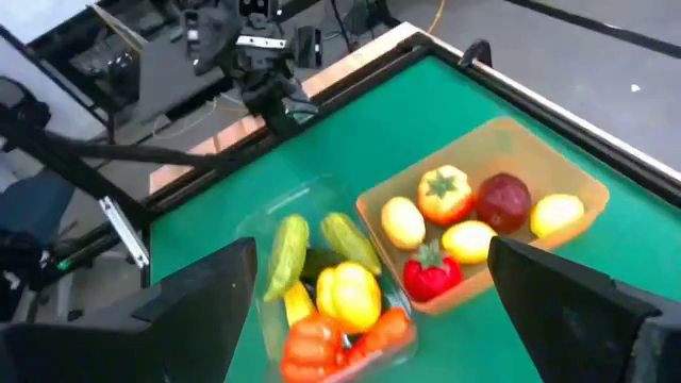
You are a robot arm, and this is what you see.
the orange pepper located at 312,347 camera distance = 35 cm.
the spot at 628,217 z distance from camera = 41 cm.
the orange pepper located at 312,347–the dark red apple located at 504,199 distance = 28 cm.
depth to the dark red apple located at 504,199 = 42 cm.
distant one of the spot at 425,231, the spot at 76,112 = The spot at 76,112.
the spot at 114,56 camera range = 281 cm.
est. distance the spot at 628,217 to the spot at 487,100 = 29 cm.
